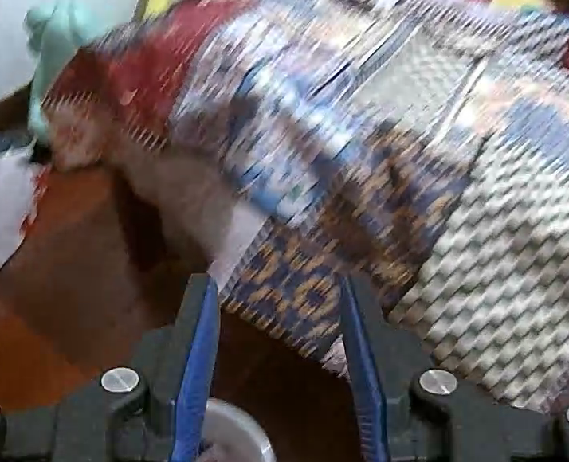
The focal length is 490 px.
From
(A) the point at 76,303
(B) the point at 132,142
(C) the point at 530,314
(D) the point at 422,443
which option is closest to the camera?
(D) the point at 422,443

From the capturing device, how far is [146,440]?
74mm

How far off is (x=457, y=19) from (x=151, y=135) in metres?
0.571

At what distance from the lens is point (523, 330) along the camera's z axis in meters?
0.433

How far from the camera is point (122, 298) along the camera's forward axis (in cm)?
86.1

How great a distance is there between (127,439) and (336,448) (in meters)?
0.747

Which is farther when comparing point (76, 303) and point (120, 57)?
point (76, 303)

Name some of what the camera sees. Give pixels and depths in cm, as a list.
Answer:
- patchwork quilt (442, 146): 48.6 cm

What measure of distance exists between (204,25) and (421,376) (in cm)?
50.4

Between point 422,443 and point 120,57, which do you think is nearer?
point 422,443

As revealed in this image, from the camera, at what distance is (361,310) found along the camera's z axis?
10.5 centimetres

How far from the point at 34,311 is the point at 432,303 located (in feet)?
2.329

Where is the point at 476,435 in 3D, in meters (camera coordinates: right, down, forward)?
(0.029, 0.033, 0.068)

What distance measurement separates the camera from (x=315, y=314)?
0.498m

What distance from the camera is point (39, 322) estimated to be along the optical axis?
806mm

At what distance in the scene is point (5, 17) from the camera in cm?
91.4

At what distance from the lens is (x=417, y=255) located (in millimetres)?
453

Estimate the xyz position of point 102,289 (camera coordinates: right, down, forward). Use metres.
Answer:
(-0.337, 0.115, 0.866)
